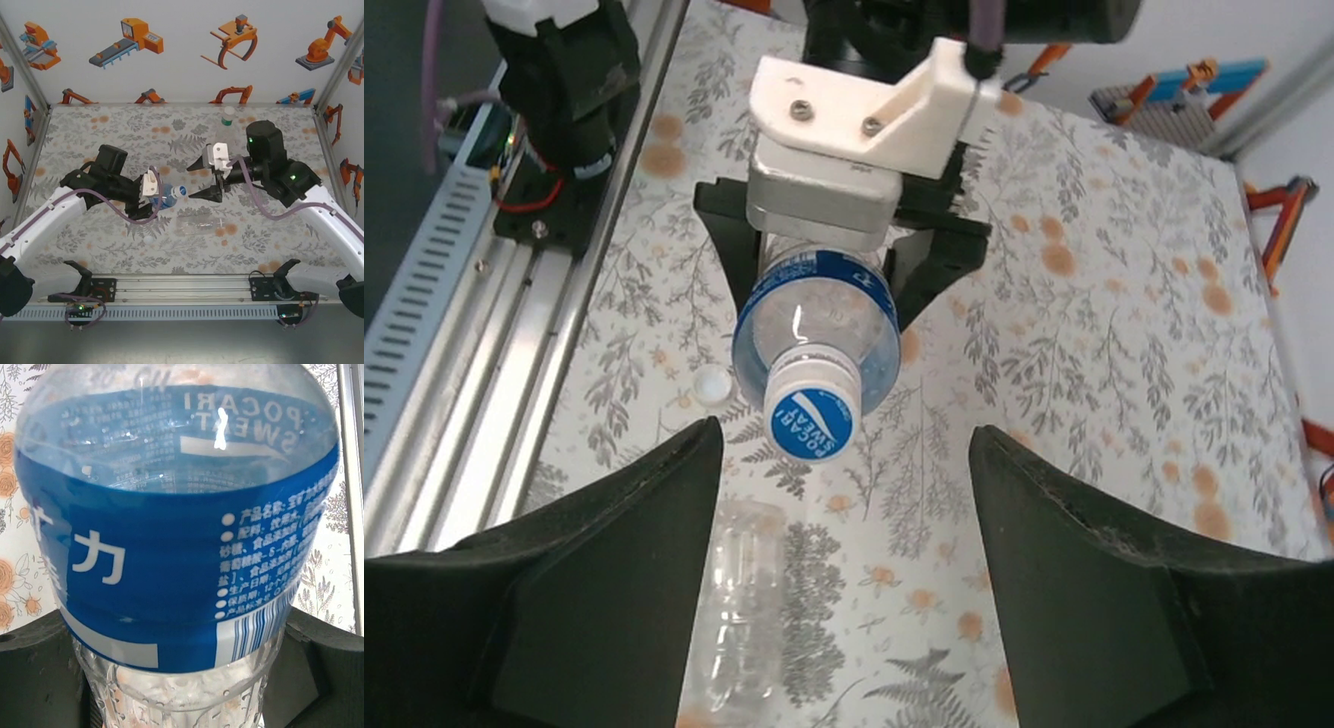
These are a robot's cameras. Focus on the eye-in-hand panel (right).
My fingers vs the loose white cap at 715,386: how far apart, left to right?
left 106 millimetres
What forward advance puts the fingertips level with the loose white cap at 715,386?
about 205 millimetres
